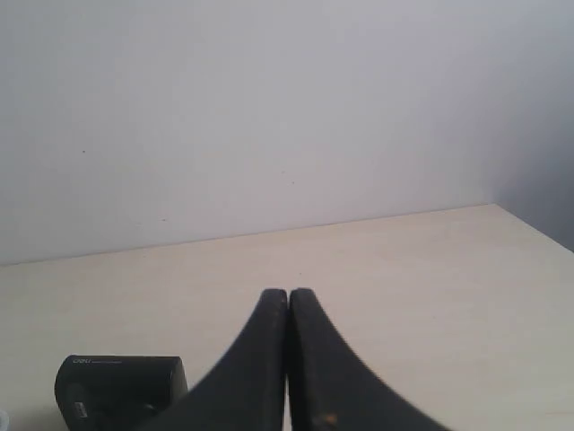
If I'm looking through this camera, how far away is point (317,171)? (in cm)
About 64.4 centimeters.
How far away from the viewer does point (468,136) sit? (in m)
About 0.646 meters.
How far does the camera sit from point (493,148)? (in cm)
About 66.0 centimeters.
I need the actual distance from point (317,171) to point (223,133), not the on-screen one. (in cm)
About 14.5 centimeters.
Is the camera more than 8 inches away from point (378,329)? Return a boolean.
True
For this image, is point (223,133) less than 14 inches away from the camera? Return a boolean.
False
